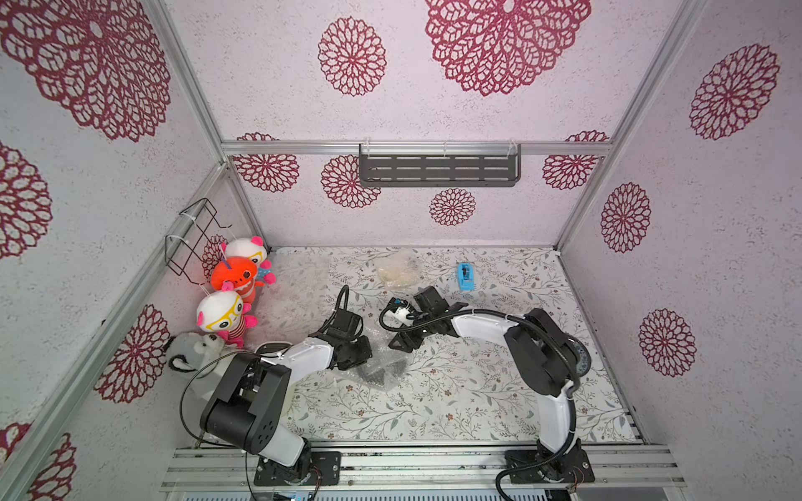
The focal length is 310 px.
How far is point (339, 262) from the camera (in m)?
1.197
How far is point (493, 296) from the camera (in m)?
1.087
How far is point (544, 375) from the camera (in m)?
0.522
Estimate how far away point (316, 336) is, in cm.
68.8
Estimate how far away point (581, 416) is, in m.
0.833
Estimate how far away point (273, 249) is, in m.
1.257
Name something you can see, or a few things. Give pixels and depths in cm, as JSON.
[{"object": "cream plate with black flowers", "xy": [397, 268], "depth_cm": 111.7}, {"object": "blue tape dispenser", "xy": [466, 272], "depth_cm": 110.7}, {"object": "white plush with blue dots", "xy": [253, 249], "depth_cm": 95.9}]
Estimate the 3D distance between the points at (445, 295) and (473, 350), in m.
0.227
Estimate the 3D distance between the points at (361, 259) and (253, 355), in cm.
75.4
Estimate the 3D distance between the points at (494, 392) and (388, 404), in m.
0.300
